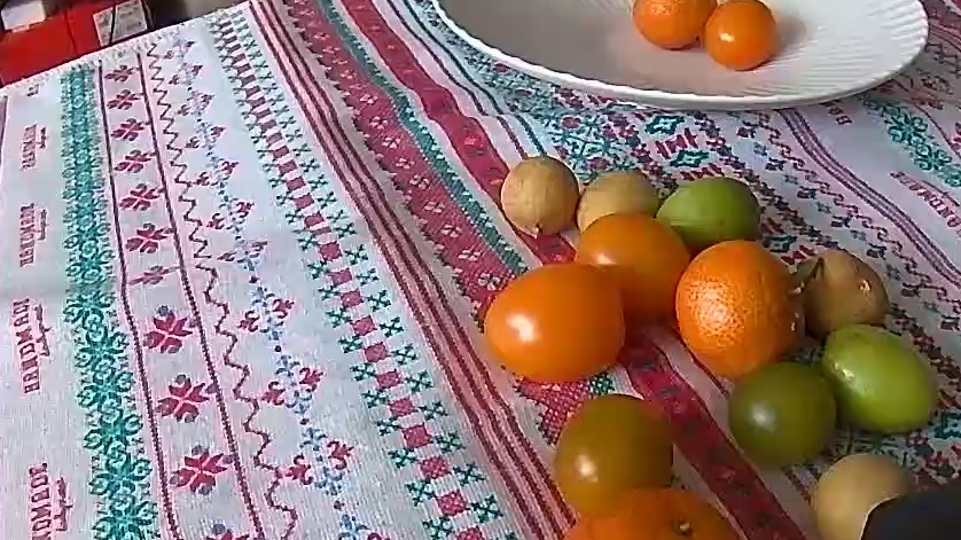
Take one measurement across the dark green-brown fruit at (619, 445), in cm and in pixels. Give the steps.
Physical size ~ 3.0 cm
Edge pixels: (553, 469), (670, 428)
Size in pixels = sqrt((670 - 553)**2 + (469 - 428)**2) = 124 px
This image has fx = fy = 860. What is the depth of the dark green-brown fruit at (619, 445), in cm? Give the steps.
Depth = focal length * physical size / size in pixels = 860 * 3.0 / 124 = 20.8 cm
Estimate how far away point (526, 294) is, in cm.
22.7
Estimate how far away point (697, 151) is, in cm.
31.7
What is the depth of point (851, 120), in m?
0.32
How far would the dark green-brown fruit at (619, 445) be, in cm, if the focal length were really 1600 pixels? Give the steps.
Depth = focal length * physical size / size in pixels = 1600 * 3.0 / 124 = 38.7 cm
